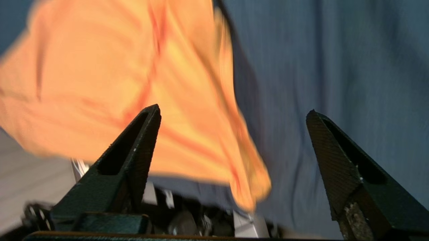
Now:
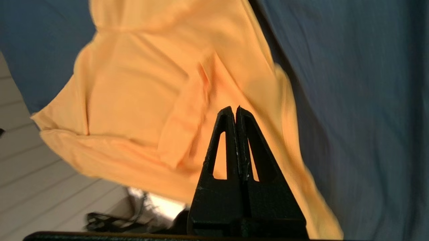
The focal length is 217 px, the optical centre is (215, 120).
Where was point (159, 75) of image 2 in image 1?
[115, 27]
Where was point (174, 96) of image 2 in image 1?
[127, 49]
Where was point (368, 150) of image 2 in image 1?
[289, 90]
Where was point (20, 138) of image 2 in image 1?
out of view
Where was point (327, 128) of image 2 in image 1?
[256, 70]
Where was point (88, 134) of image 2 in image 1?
[39, 97]
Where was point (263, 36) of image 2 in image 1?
out of view
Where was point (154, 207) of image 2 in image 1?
hidden
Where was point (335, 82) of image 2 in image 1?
[263, 27]
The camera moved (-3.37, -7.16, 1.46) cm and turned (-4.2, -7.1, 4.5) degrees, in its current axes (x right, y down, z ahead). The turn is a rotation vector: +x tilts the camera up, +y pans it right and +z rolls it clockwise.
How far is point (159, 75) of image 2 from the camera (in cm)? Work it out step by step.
Match in image 1: (115, 27)
Lens distortion: small
With the camera's turn undone = (115, 27) rotated by (4.2, 7.1, -4.5) degrees = (136, 20)
Shift in y = 20 - 75 = -55 px
Pixels from centre = 20 - 120 = -100 px
Depth = (focal length · move down - pixels from centre · move ahead) / shift = (217 · (-7.16) - (-100) · 1.46) / (-55) = (-1553.72 - (-146)) / (-55) = -1407.72 / (-55) = 25.6 cm
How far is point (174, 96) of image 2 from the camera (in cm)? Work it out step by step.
Match in image 1: (127, 49)
Lens distortion: small
With the camera's turn undone = (127, 49) rotated by (4.2, 7.1, -4.5) degrees = (149, 40)
Shift in y = 40 - 96 = -56 px
Pixels from centre = 40 - 120 = -80 px
Depth = (focal length · move down - pixels from centre · move ahead) / shift = (217 · (-7.16) - (-80) · 1.46) / (-56) = (-1553.72 - (-116.8)) / (-56) = -1436.92 / (-56) = 25.7 cm
